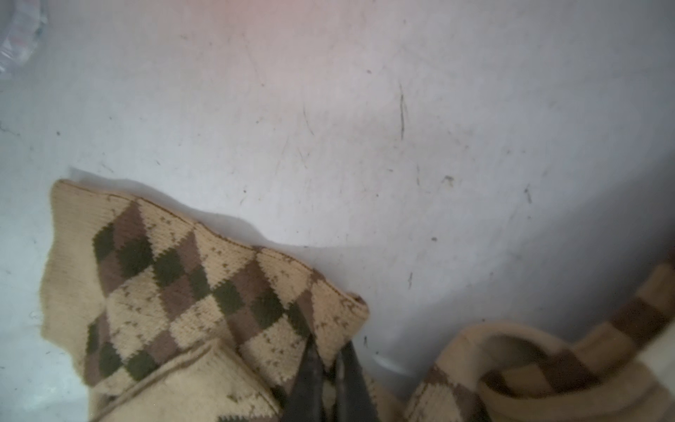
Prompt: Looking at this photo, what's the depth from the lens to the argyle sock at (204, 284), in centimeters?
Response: 9.6 cm

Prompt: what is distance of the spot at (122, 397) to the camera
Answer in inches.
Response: 4.0 in

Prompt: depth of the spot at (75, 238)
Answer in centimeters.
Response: 10.0 cm

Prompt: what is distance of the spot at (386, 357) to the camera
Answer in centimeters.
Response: 10.0 cm

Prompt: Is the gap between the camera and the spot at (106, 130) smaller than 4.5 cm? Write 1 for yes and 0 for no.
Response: 0

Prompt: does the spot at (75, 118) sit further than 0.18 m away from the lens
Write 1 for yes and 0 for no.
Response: 0

